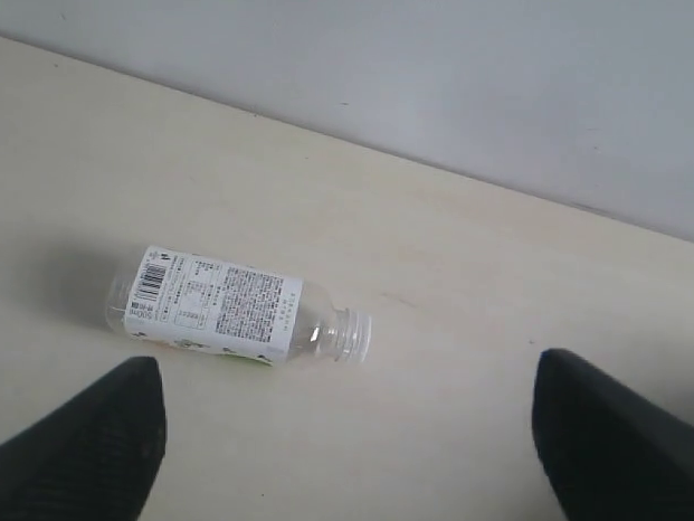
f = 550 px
The camera sees the bottle seen at (x=233, y=310) at a depth of 15 inches.
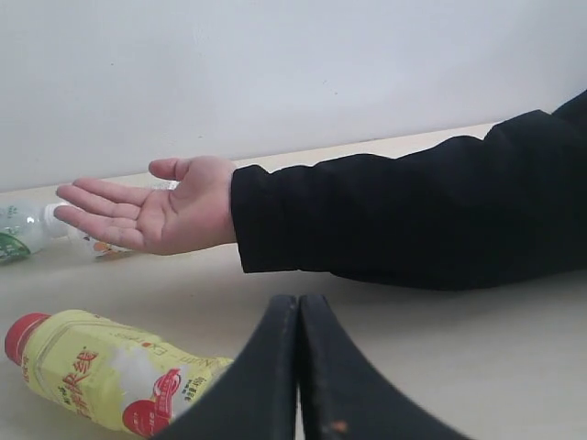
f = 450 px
The camera sees the black-sleeved forearm seen at (x=412, y=210) at a depth of 12 inches.
